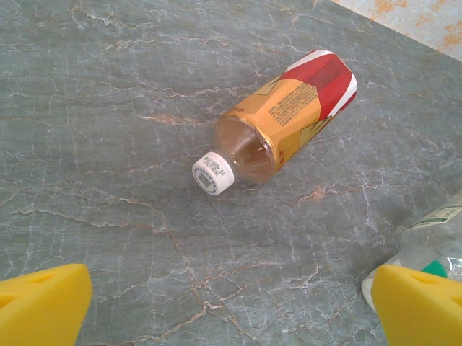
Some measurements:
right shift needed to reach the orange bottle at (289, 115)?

yes

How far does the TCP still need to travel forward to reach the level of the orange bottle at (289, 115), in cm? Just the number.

15.3

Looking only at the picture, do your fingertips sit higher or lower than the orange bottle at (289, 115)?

lower

